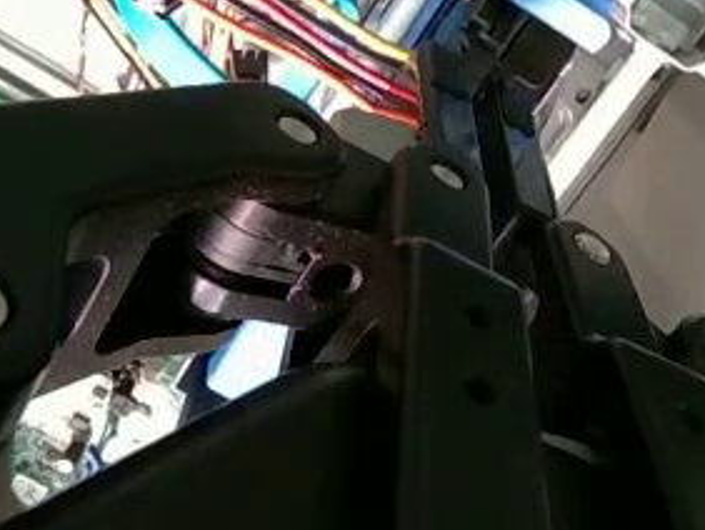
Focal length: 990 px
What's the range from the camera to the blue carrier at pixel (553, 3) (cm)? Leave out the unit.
15.6

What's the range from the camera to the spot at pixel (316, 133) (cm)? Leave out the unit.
11.5

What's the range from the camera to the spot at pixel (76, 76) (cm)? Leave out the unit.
32.4

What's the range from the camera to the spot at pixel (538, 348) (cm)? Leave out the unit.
11.6

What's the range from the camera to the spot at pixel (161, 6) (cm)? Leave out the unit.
15.8

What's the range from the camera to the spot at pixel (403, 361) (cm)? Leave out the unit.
8.5

